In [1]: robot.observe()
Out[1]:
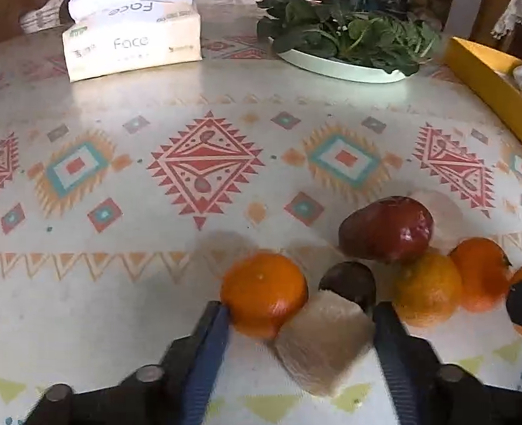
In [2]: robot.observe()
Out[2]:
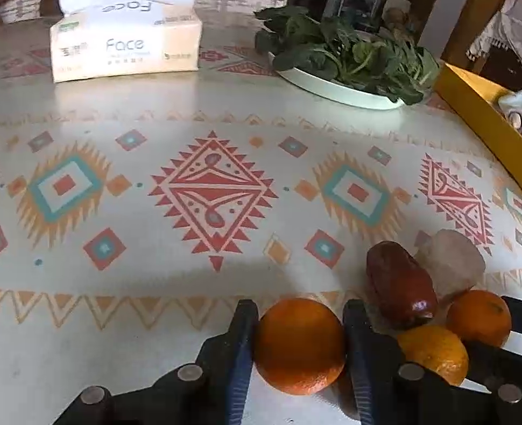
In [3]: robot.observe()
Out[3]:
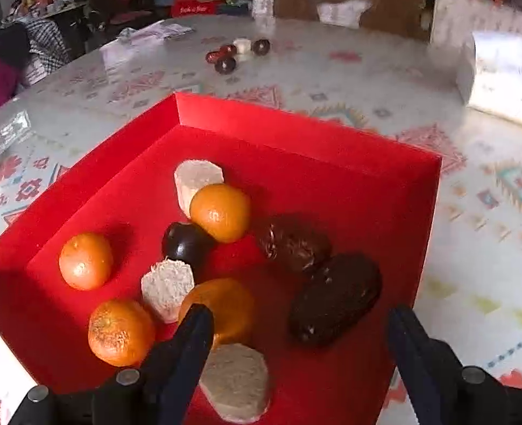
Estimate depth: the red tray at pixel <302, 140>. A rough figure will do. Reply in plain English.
The range from the camera to the red tray at pixel <302, 140> is 25 cm.
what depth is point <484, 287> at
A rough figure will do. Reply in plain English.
The depth of point <484, 287> is 16 cm.
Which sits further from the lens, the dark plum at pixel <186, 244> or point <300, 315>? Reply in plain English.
Of the two, point <300, 315> and the dark plum at pixel <186, 244>, the farther is the dark plum at pixel <186, 244>.
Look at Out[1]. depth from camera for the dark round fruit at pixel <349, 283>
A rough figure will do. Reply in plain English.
The depth of the dark round fruit at pixel <349, 283> is 12 cm.
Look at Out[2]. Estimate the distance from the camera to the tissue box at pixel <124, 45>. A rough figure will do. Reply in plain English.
The tissue box at pixel <124, 45> has a depth from the camera of 24 cm.
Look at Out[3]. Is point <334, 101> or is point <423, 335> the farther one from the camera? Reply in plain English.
When point <334, 101> and point <423, 335> are compared by camera distance, the farther is point <334, 101>.
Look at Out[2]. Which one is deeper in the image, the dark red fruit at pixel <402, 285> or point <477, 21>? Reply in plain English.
Of point <477, 21> and the dark red fruit at pixel <402, 285>, the one with the larger depth is point <477, 21>.
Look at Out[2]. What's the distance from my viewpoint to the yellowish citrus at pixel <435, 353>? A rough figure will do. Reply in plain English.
From where the picture was taken, the yellowish citrus at pixel <435, 353> is about 10 cm away.
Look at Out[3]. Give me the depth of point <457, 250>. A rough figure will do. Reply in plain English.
Looking through the camera, point <457, 250> is about 18 cm away.
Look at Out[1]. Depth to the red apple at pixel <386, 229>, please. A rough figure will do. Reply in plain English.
The red apple at pixel <386, 229> has a depth from the camera of 13 cm.
